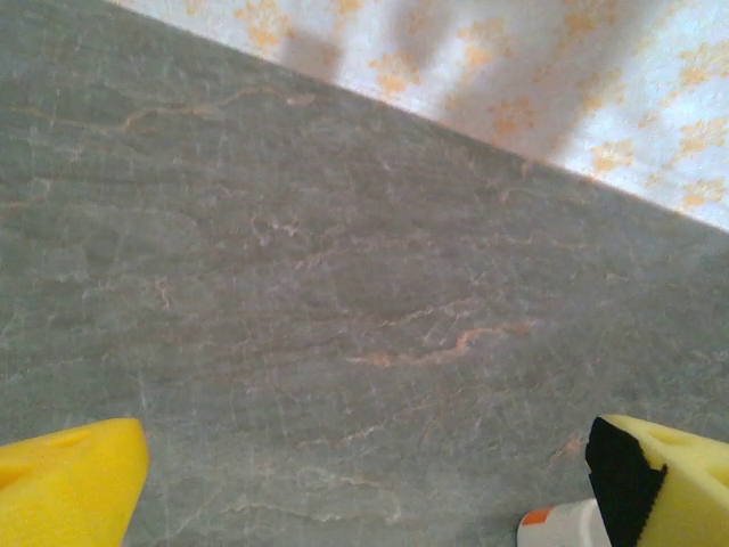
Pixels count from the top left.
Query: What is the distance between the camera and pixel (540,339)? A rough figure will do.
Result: 0.39 m
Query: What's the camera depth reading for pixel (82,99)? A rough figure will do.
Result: 0.36 m
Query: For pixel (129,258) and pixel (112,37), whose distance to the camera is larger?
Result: Pixel (112,37)
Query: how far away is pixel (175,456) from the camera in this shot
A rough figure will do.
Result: 0.25 m
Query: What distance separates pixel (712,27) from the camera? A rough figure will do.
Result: 0.42 m
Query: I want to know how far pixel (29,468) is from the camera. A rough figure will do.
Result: 0.07 m
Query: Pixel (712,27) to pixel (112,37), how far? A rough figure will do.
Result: 0.57 m
